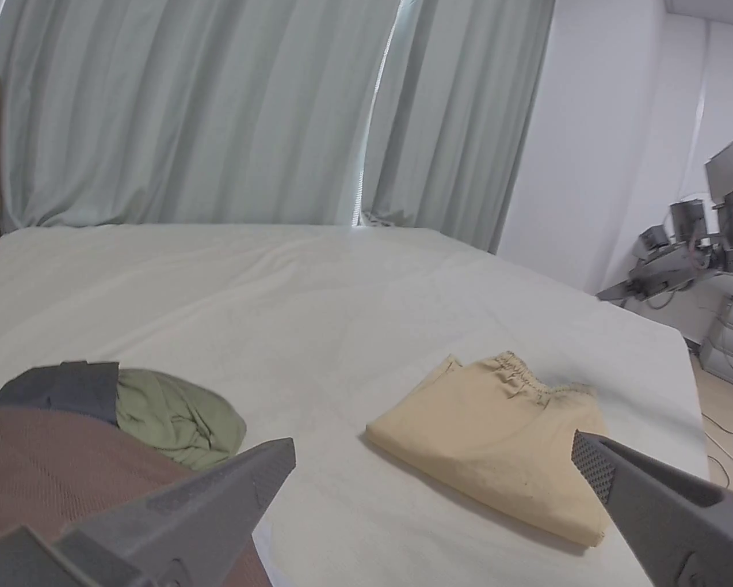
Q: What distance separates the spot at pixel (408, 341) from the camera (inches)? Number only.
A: 19.7
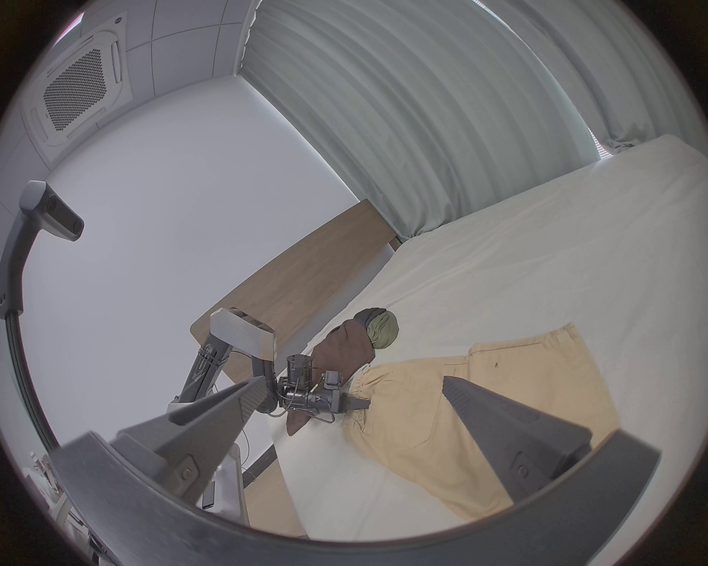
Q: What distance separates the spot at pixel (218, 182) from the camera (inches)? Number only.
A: 39.1
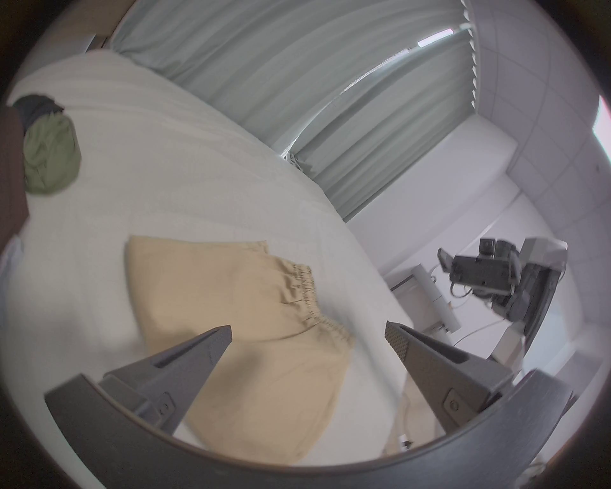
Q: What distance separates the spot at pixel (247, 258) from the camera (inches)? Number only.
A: 8.4
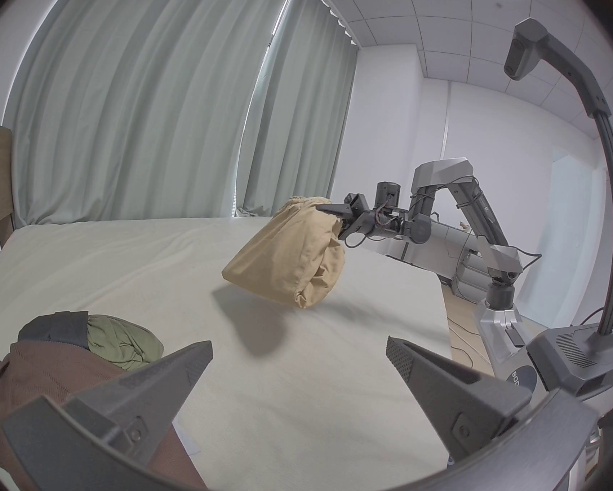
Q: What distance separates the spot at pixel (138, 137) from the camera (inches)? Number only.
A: 27.3
